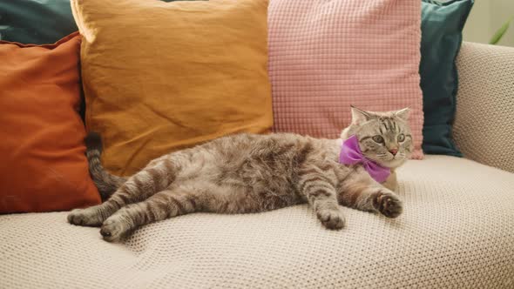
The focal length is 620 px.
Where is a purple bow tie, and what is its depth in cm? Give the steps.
Location: (359, 157)
Edge pixels: (342, 144), (386, 178)
Size in pixels = √((386 - 342)² + (178 - 144)²) = 56 px
Real size ≈ 9.1 cm
Distance = focal length × real size / size in pixels = 620 × 9.1 / 56 = 100.8 cm
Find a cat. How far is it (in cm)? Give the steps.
Location: (259, 177)
Edge pixels: (68, 216), (410, 153)
Size in pixels = √((410 - 68)² + (216 - 153)²) = 348 px
Real size ≈ 56.6 cm
Distance = focal length × real size / size in pixels = 620 × 56.6 / 348 = 100.8 cm
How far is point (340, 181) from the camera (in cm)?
102.4
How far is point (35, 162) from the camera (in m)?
0.92
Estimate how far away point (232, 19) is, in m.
1.09
